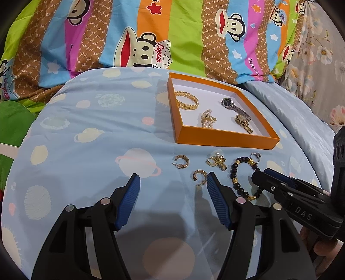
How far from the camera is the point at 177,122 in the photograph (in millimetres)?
174

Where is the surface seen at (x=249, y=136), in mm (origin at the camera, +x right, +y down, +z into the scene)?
(117, -5, 178)

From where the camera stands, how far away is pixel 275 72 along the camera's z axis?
0.699 m

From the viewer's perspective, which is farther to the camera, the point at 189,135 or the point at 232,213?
the point at 189,135

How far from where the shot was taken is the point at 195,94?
297mm

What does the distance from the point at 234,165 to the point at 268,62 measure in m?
0.855

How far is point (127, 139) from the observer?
0.166 meters

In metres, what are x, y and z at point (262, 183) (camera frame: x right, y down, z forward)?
(0.110, 0.054, 0.129)

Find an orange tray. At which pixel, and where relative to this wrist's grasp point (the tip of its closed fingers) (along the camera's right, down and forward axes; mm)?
[226, 141], offset (78, -33, 50)

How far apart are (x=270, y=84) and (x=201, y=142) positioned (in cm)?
83.7

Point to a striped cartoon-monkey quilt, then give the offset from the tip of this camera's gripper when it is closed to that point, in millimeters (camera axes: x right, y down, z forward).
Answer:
[151, 39], offset (-77, -406, 249)

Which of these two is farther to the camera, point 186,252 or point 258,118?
point 258,118

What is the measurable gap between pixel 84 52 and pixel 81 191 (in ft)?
1.655

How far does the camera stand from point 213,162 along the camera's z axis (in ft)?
0.551

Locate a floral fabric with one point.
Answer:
(323,54)

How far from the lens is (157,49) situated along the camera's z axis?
415 millimetres

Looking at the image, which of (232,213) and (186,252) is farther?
(186,252)

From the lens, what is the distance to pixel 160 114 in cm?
21.6

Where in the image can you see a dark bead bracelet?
[237,179]

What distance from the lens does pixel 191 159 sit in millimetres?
164

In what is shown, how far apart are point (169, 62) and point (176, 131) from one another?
392 mm
